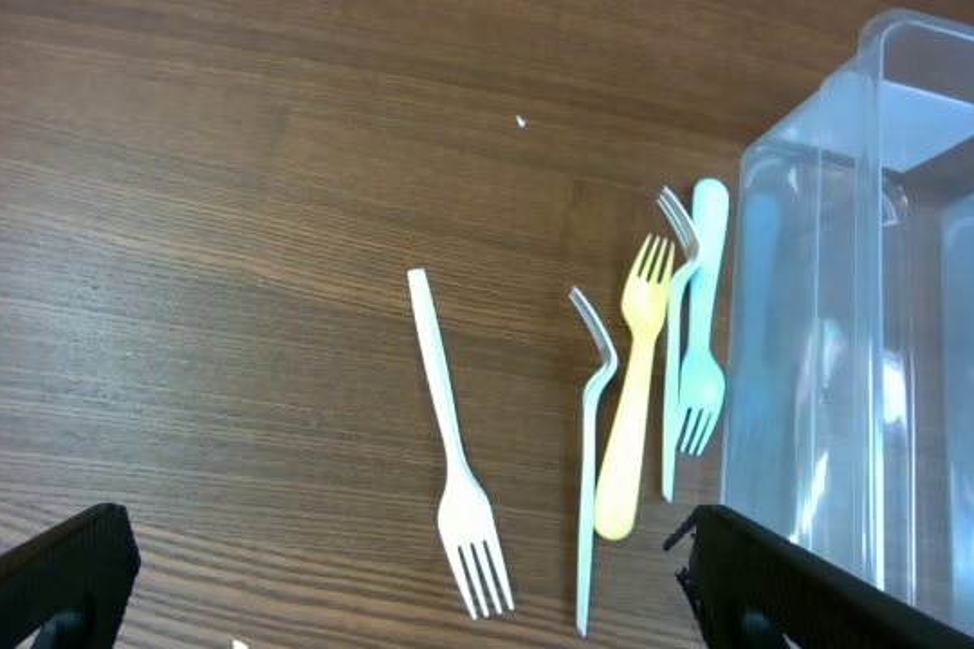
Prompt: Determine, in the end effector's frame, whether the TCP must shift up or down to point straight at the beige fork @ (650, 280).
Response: In the gripper's own frame, pointing straight at the beige fork @ (650, 280) requires the gripper to move down.

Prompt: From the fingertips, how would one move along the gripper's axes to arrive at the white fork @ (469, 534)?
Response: 0.026 m to the right, 0.139 m down and 0.135 m forward to reach the white fork @ (469, 534).

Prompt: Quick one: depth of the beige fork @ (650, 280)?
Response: Roughly 0.320 m from the viewpoint.

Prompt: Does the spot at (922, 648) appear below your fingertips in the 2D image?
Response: Yes.

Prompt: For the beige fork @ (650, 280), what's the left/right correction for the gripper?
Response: 0.129 m to the right.

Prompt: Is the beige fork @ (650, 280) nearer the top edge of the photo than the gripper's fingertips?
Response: Yes.

